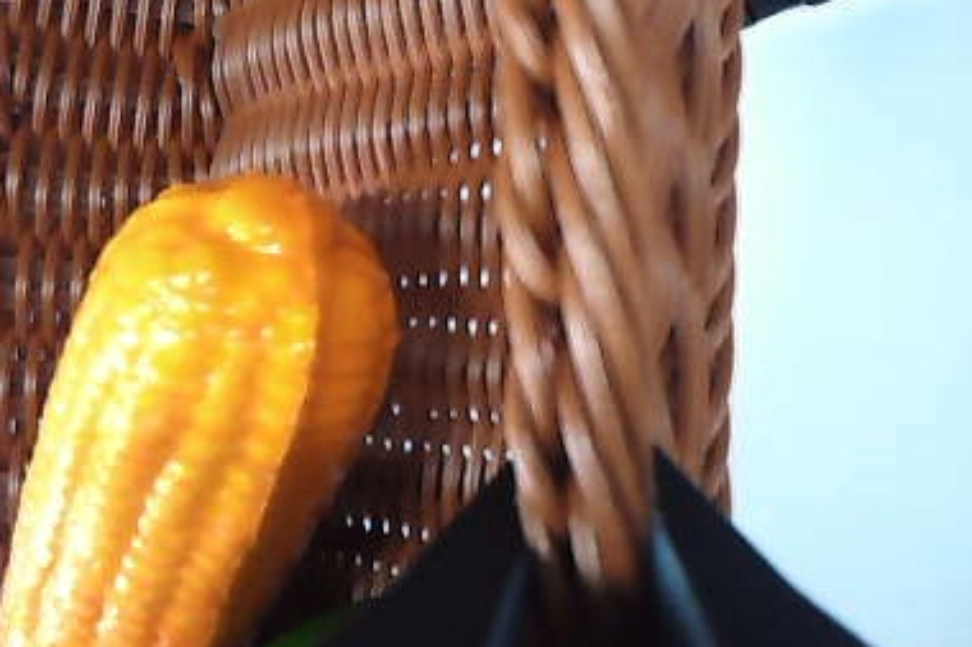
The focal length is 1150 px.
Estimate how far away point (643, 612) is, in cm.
10.9
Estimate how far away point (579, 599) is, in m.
0.107
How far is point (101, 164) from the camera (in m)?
0.246
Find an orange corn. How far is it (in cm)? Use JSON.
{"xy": [185, 415], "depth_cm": 17.4}
